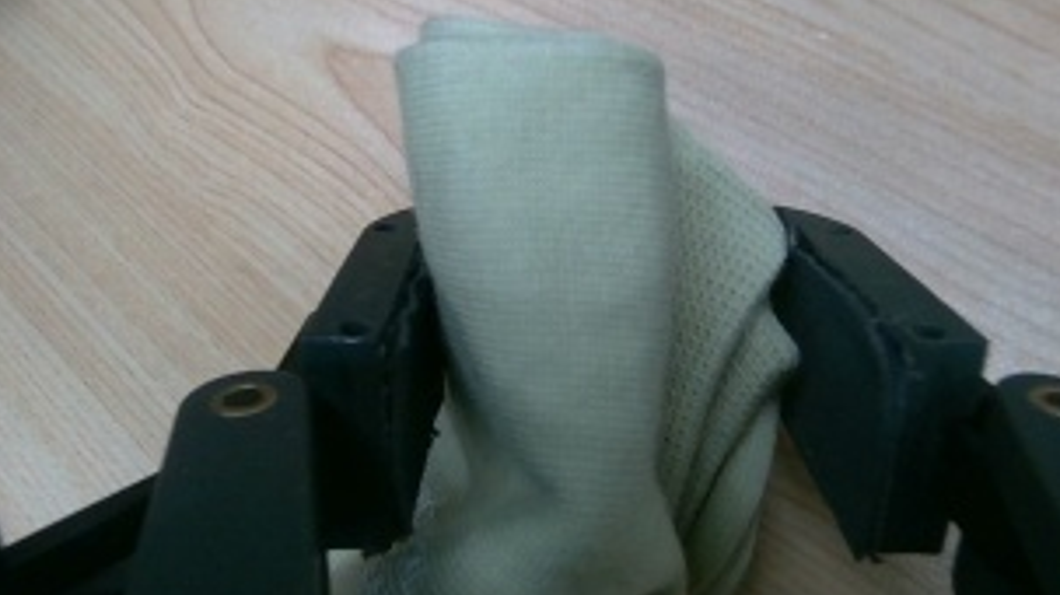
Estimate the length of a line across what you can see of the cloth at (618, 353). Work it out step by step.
Actual size ~ 3.8 cm
Edge pixels: (444, 331), (784, 374)
Size in pixels = sqrt((784 - 444)**2 + (374 - 331)**2) = 343 px
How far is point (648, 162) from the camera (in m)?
0.075
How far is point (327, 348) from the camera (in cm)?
6.9
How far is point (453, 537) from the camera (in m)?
0.079
